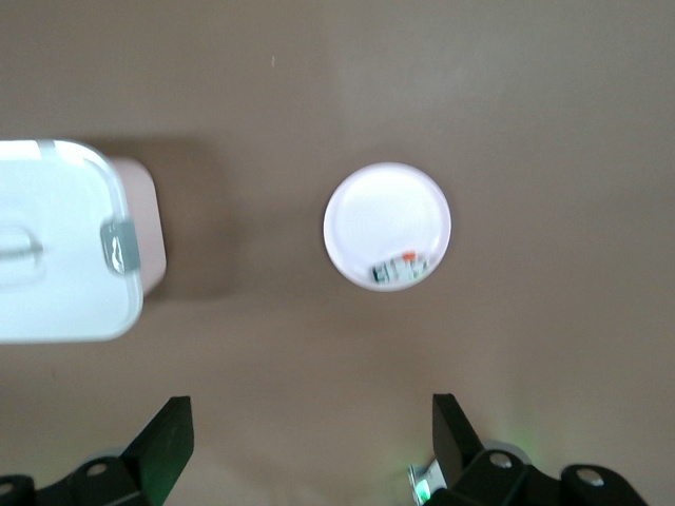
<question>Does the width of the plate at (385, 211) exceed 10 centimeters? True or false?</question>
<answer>True.</answer>
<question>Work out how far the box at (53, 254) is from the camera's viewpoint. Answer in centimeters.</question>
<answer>48.1 centimeters.</answer>
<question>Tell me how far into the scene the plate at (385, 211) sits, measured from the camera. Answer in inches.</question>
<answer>23.4 inches.</answer>
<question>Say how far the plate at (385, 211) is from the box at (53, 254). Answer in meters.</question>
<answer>0.427 meters.</answer>
